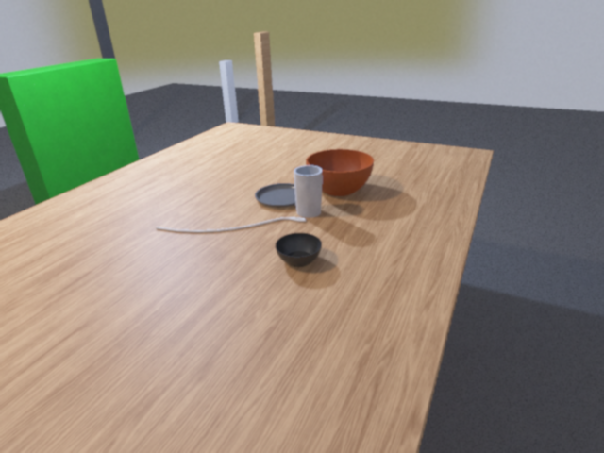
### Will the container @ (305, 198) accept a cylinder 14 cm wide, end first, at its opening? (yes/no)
no

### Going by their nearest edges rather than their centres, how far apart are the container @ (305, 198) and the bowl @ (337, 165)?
4 cm

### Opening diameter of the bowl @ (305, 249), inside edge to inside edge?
10 cm

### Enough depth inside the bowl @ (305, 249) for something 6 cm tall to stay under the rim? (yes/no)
no

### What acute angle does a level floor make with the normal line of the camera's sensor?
29 degrees

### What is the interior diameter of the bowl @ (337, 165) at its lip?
18 cm

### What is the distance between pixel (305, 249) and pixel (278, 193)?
32 cm

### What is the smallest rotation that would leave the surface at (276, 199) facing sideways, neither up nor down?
84 degrees

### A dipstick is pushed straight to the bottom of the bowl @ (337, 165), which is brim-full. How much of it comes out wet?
8 cm

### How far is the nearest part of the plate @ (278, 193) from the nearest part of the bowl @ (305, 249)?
20 cm

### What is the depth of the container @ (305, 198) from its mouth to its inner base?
12 cm

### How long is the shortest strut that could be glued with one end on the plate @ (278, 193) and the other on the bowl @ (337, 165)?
3 cm

